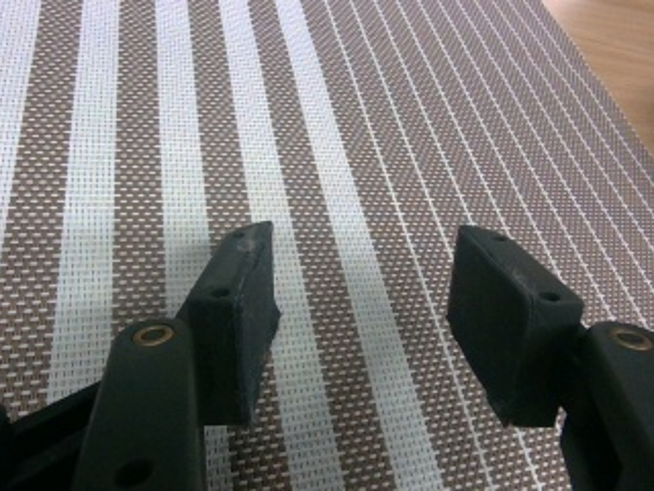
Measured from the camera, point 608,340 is 2.6 in away.
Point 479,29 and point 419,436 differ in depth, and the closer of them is point 419,436.
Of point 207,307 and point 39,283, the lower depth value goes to point 207,307.
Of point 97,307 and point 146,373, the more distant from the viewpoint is point 97,307.
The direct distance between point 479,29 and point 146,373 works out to 8.8 in.
